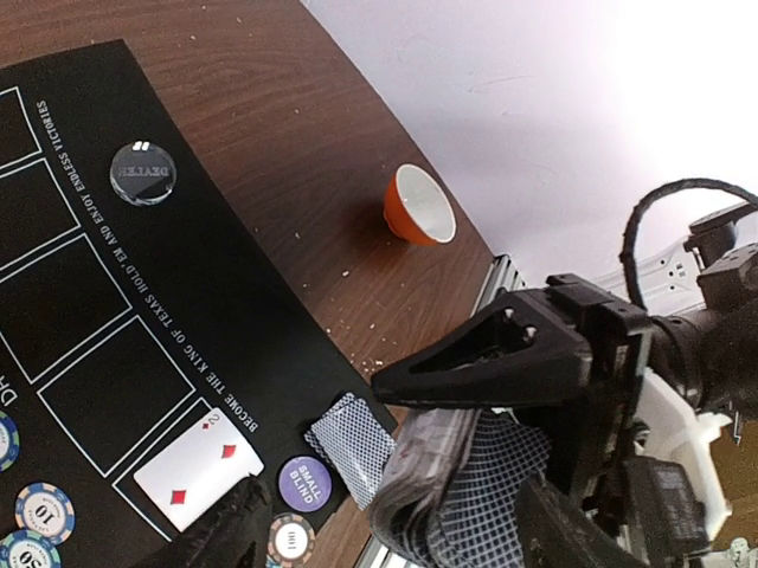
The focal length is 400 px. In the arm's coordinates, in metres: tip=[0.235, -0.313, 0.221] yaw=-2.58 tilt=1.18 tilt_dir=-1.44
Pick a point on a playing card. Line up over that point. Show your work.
Playing card: pixel (211, 456)
Where the gripper would land: (176, 490)
Error right in the image: about 0.022 m
Error up in the image: about 0.030 m
Image right, in the arm's axes = (cos(yaw), sin(yaw)) = (cos(-2.58), sin(-2.58)) = (-0.846, -0.533)
Image up, in the arm's axes = (-sin(yaw), cos(yaw)) = (0.533, -0.846)
Move = error right * image right + error up * image up = 0.022 * (-0.846, -0.533) + 0.030 * (0.533, -0.846) = (-0.003, -0.037) m
Target = tip + move = (0.235, -0.313) + (-0.003, -0.037) = (0.232, -0.350) m
Length of the move = sqrt((-0.003)^2 + (-0.037)^2) = 0.037 m
Lined up to begin with (within 0.02 m)? 0.037 >= 0.02, so no
